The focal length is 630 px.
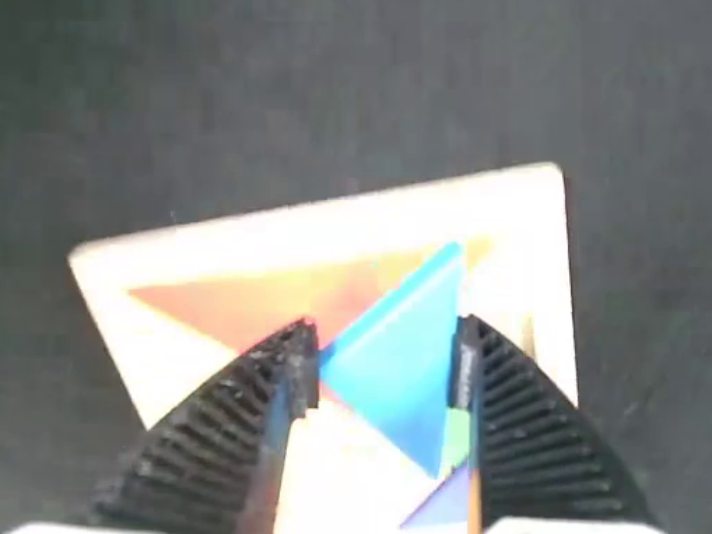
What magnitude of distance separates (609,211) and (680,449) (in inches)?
3.43

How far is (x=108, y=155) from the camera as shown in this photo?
0.154 meters

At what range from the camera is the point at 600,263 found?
0.561 feet

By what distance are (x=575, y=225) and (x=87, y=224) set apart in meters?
0.126

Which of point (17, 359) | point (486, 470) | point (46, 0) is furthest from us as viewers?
point (17, 359)

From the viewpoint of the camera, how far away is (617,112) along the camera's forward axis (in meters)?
0.151

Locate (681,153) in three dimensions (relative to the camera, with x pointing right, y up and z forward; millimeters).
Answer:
(80, 28, 155)

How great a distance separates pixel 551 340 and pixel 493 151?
2.28 inches

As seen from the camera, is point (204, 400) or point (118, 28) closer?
point (204, 400)

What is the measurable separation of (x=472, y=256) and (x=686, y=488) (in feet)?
0.373

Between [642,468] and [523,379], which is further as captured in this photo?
[642,468]

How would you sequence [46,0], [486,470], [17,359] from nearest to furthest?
[486,470] → [46,0] → [17,359]

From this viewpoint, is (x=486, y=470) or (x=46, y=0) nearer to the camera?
(x=486, y=470)

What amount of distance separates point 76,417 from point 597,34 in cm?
17.5

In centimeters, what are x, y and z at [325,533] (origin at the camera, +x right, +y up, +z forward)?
(-1.0, -8.4, 20.2)

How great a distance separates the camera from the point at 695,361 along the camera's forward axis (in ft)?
0.602

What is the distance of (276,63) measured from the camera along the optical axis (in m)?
0.145

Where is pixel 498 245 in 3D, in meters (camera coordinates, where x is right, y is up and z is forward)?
(0.037, 0.006, 0.166)

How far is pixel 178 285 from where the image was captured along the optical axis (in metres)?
0.169

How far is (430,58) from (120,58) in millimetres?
70

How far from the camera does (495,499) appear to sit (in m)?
0.087

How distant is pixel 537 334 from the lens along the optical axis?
0.583ft

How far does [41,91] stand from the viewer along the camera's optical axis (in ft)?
0.483
